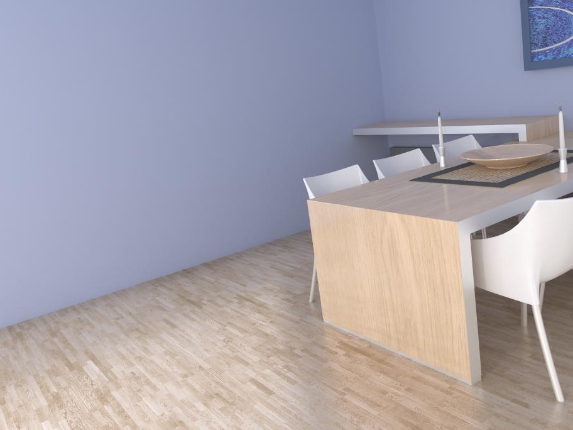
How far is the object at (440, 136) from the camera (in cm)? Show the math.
Opposite edges: (439, 111), (442, 167)
Physical size: about 34.4 cm
Size in the image = sqrt((442 - 439)^2 + (167 - 111)^2) = 56 px
Focal length: about 560 px
Depth = focal length * physical size / size in the image = 560 * 34.4 / 56 = 344.0 cm
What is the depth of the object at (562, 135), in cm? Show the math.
Opposite edges: (560, 104), (564, 172)
Physical size: about 34.5 cm
Size in the image = sqrt((564 - 560)^2 + (172 - 104)^2) = 68 px
Depth = focal length * physical size / size in the image = 560 * 34.5 / 68 = 284.1 cm
